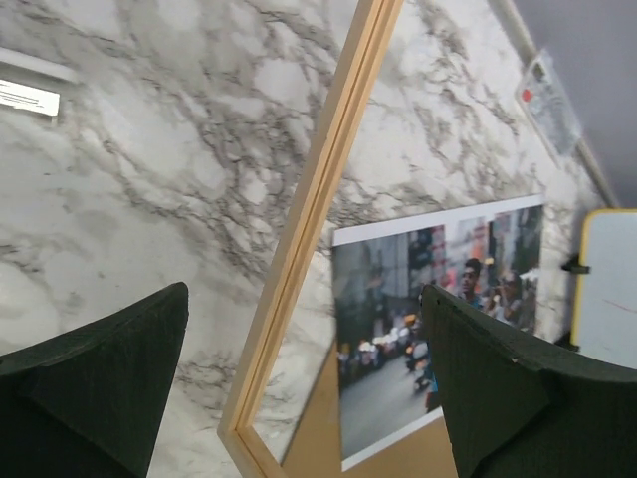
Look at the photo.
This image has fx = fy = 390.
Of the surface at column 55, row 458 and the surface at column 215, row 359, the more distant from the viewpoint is the surface at column 215, row 359.
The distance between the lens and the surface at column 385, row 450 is 51 centimeters.
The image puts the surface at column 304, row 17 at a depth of 34 centimeters.
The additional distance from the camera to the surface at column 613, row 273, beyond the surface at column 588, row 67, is 13 centimeters.
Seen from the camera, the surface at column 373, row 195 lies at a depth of 42 centimeters.
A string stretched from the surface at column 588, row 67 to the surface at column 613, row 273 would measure 34 centimeters.
